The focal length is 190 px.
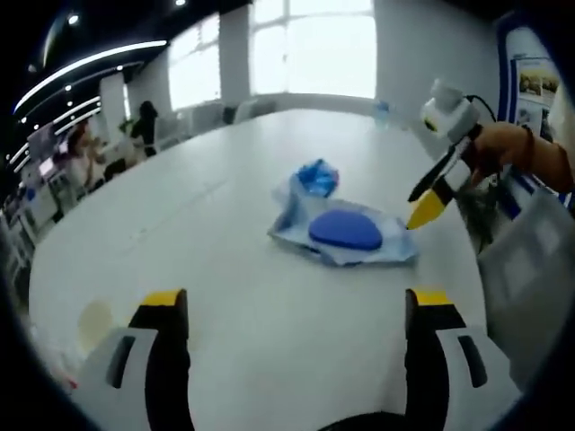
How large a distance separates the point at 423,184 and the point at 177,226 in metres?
0.41

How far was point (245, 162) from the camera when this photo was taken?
0.53 m

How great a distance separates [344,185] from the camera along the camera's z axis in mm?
411

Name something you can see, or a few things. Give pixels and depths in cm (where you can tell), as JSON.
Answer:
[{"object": "small blue packet", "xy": [317, 177], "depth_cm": 39.8}, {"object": "clear plastic pouch", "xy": [347, 229]}, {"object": "white table", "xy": [207, 224], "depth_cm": 30.5}, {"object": "bottle", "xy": [382, 112], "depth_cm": 122.7}]

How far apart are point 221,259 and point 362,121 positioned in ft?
4.52

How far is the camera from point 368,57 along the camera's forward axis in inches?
58.64

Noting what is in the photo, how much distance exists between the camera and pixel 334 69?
1.77 metres

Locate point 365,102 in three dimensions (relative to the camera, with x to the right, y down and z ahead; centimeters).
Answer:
(80.5, -123.8, 184.0)

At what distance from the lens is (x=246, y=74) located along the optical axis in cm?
218.9

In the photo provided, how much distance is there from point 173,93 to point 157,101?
0.81 m

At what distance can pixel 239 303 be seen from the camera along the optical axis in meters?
0.19

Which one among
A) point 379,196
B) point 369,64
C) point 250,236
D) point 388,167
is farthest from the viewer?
point 369,64

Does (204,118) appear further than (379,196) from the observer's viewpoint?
Yes

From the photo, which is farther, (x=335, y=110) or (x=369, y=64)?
(x=335, y=110)

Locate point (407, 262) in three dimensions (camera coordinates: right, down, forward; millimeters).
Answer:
(159, 74, 230)

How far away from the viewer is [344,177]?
0.45 m

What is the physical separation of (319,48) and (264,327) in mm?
2576

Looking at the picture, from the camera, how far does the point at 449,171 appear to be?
160 millimetres
